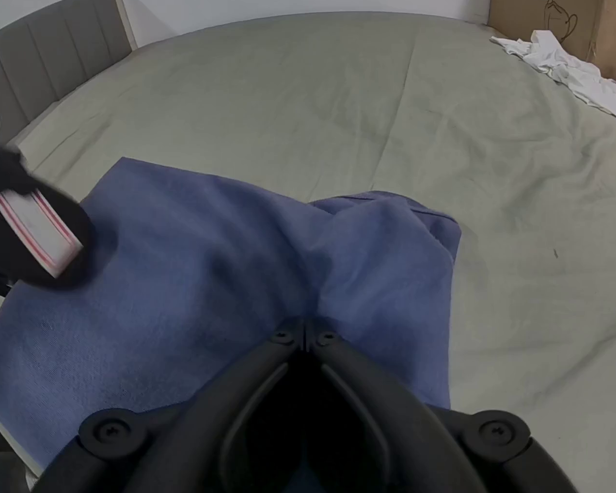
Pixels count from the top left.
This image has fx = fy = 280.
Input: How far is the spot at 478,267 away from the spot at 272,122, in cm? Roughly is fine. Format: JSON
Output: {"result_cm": 21}
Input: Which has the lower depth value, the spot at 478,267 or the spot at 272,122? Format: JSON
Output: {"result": "spot at 478,267"}
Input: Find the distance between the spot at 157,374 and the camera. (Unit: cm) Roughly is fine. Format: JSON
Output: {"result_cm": 11}
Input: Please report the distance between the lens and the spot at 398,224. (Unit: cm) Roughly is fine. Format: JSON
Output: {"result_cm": 13}
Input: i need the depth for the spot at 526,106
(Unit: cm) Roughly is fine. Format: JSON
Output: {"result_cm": 24}
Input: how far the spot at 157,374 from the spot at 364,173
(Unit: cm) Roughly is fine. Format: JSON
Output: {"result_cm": 18}
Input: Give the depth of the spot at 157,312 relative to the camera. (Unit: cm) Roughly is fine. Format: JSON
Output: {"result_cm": 12}
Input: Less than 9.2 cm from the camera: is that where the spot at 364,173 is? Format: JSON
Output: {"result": false}
